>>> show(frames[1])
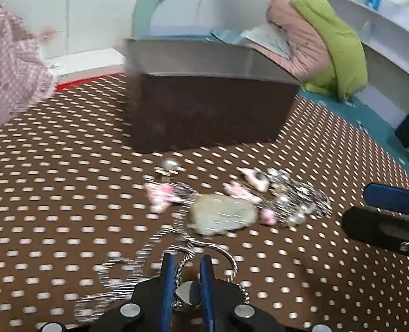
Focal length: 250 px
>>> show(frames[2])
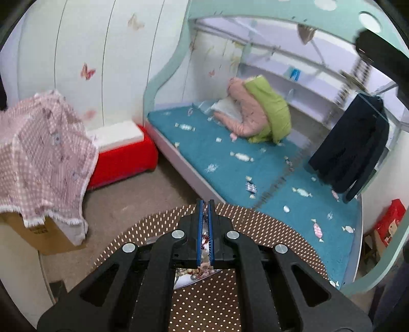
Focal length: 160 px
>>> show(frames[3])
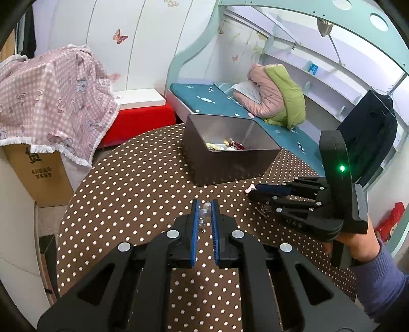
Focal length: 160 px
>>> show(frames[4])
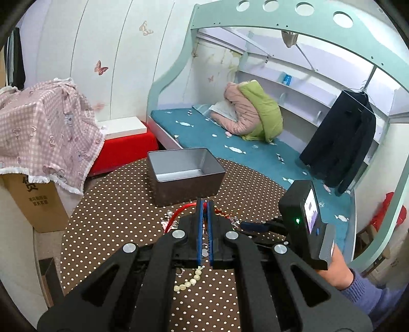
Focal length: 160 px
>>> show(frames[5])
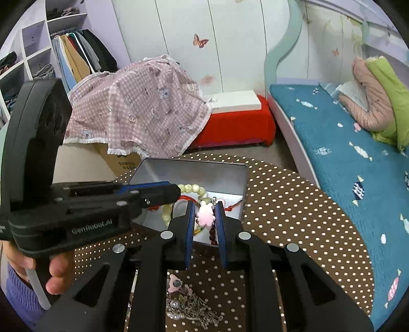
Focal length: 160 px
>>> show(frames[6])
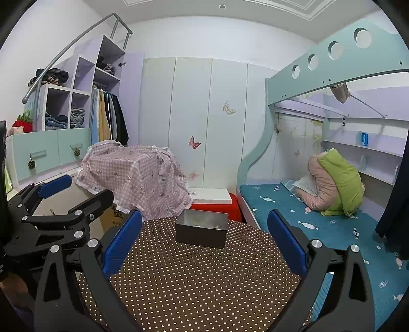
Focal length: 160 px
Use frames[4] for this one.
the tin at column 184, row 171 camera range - 390 millimeters.
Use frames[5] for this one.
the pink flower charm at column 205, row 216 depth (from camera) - 123 millimeters.
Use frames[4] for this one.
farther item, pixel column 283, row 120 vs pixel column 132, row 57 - Pixel column 283, row 120.
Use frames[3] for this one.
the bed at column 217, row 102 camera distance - 1270 millimeters.
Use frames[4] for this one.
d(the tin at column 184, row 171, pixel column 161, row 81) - 1301 millimeters.
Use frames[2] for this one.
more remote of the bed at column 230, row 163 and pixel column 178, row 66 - Pixel column 178, row 66.
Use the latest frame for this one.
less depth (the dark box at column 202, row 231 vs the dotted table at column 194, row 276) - The dotted table.
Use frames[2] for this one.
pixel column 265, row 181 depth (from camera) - 934 millimeters.
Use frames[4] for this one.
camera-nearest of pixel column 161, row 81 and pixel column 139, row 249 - Pixel column 139, row 249.
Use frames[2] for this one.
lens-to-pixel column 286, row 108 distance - 1207 millimeters.
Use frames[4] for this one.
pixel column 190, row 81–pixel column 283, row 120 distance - 1128 millimeters.
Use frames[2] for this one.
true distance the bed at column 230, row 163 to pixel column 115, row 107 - 1031 millimeters.
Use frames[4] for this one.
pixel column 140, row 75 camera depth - 1178 millimeters.
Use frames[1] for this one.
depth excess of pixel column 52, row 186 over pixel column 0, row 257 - 48 millimeters.
